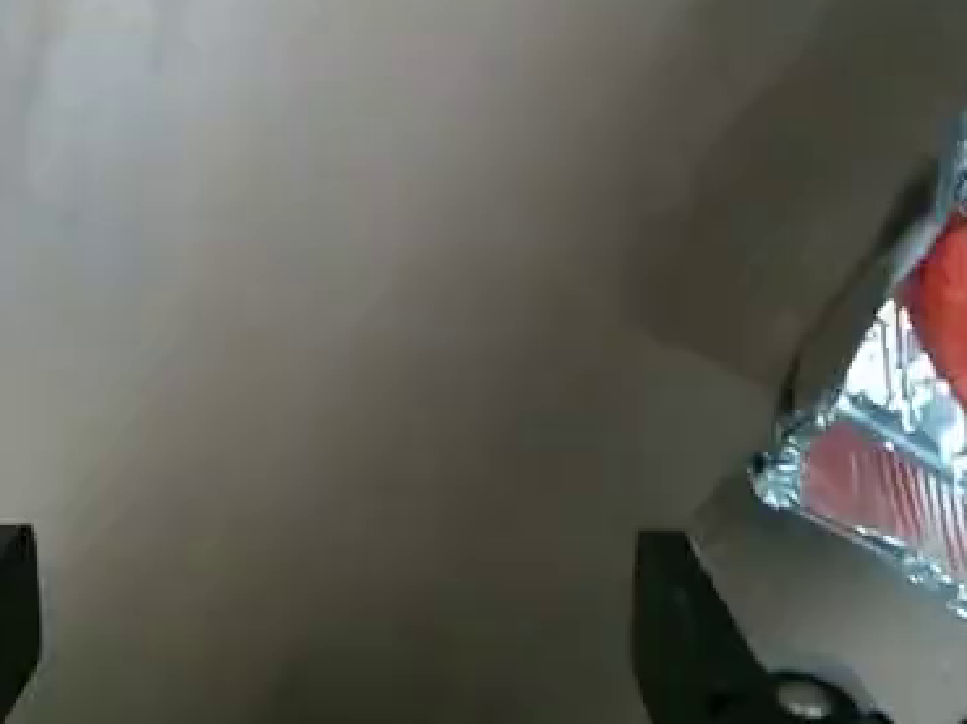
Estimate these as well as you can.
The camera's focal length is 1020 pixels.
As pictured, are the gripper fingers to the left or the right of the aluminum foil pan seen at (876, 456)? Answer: left
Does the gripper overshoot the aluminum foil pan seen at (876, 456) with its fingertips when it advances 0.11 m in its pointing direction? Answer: nope
